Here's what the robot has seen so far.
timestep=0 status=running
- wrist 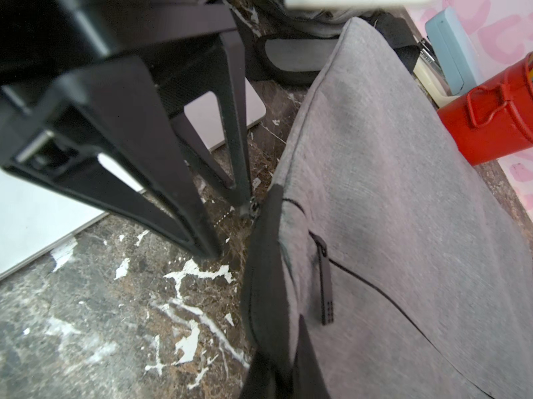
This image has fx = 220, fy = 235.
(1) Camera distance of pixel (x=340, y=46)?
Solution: 18.6 cm
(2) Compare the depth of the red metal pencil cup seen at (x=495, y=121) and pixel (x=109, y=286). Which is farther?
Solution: The red metal pencil cup seen at (x=495, y=121)
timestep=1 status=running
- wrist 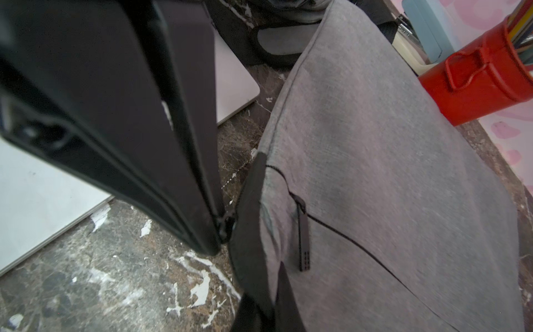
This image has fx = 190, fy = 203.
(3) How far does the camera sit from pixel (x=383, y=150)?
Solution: 17.8 cm
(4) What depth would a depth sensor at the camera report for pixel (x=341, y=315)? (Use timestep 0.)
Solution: 12.3 cm
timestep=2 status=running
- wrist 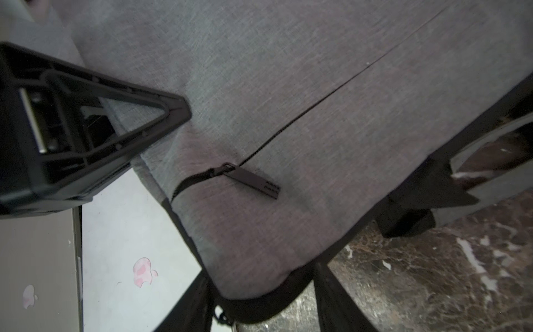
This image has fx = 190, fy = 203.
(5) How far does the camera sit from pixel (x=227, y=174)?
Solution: 10.6 cm
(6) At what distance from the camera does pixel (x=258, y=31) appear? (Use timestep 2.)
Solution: 13.2 cm
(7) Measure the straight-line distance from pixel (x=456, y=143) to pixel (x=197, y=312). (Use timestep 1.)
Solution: 36.7 cm
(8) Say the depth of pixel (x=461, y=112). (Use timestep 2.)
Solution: 11.3 cm
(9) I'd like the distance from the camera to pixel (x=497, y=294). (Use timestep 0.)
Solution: 22.4 cm
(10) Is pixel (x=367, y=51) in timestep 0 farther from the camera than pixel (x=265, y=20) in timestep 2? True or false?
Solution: True
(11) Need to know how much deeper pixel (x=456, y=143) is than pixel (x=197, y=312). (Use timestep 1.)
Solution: 9.2 cm
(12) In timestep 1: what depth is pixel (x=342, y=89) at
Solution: 16.2 cm
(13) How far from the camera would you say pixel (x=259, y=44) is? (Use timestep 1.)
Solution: 23.2 cm
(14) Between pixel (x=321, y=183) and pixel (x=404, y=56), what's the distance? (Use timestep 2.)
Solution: 9.7 cm
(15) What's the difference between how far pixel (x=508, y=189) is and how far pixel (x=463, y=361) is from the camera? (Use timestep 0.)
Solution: 19.3 cm
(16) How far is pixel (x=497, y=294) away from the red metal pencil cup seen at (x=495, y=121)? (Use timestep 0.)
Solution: 17.7 cm
